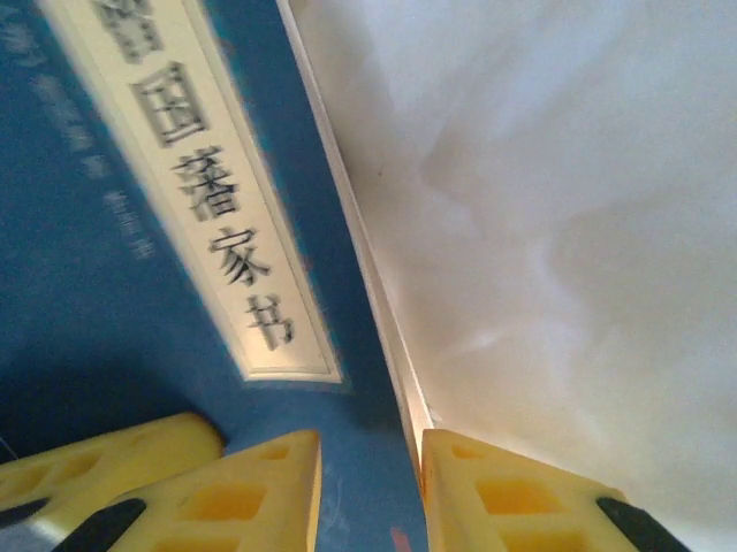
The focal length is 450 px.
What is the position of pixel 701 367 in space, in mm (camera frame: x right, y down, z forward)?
(45, 13, 61)

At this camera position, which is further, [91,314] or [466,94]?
[91,314]

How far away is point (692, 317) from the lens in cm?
5.9

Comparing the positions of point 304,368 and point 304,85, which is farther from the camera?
point 304,368

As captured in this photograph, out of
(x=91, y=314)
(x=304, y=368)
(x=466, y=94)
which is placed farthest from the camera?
(x=91, y=314)

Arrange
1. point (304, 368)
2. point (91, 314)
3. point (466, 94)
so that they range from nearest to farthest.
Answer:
1. point (466, 94)
2. point (304, 368)
3. point (91, 314)

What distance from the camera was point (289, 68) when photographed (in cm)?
7.3

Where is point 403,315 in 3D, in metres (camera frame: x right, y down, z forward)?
(0.007, 0.008, 0.089)

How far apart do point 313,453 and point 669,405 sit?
0.058 metres

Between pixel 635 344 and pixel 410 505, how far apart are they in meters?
0.061

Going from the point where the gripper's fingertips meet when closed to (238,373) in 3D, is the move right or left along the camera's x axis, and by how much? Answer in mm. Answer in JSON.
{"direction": "left", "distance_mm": 32}

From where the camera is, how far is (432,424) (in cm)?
9.7

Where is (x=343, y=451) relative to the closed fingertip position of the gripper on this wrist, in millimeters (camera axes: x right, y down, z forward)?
(-7, 4, 8)

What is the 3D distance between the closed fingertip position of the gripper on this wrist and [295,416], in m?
0.022

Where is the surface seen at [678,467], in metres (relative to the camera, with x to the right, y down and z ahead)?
(0.048, 0.030, 0.069)

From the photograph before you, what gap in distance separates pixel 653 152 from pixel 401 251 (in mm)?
42

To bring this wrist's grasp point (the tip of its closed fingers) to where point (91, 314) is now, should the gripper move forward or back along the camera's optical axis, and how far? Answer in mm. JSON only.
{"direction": "forward", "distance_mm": 26}

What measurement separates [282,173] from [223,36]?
0.024 metres

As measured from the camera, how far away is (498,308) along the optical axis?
76 mm

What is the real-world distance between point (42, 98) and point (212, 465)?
0.278 feet

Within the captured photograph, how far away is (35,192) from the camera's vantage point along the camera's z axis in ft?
0.354

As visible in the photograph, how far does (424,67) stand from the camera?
0.216 feet

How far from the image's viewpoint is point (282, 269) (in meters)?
0.089

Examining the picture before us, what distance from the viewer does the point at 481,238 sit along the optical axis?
7.2cm

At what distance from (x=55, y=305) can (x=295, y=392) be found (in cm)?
7.6

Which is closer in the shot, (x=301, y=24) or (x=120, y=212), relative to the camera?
(x=301, y=24)

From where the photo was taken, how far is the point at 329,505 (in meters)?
0.112
